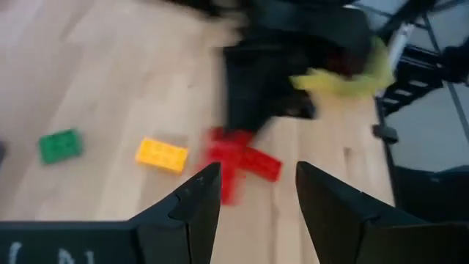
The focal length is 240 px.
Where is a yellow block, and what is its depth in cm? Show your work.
Location: (158, 154)
Opposite edges: (139, 148), (185, 162)
Size in the image = sqrt((185 - 139)**2 + (162 - 148)**2) = 48 px
Physical size ~ 6.4 cm
Depth = focal length * physical size / size in the image = 240 * 6.4 / 48 = 32.0 cm
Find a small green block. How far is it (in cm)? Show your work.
Location: (61, 146)
Opposite edges: (56, 133), (64, 159)
Size in the image = sqrt((64 - 56)**2 + (159 - 133)**2) = 27 px
Physical size ~ 3.5 cm
Depth = focal length * physical size / size in the image = 240 * 3.5 / 27 = 31.1 cm
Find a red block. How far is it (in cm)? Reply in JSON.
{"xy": [259, 163], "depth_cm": 35.9}
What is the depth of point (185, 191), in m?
0.076
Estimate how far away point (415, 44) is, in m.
0.611
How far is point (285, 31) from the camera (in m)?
0.193
